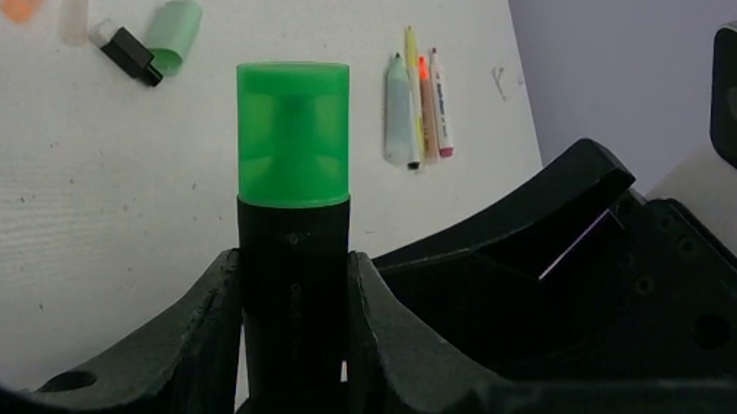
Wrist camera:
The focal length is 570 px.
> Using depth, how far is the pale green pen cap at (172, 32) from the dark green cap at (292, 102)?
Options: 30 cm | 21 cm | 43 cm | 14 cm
21 cm
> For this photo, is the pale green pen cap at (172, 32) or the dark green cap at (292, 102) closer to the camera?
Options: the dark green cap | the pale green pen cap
the dark green cap
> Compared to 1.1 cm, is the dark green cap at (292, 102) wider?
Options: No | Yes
Yes
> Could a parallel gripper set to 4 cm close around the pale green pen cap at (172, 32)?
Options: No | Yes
Yes
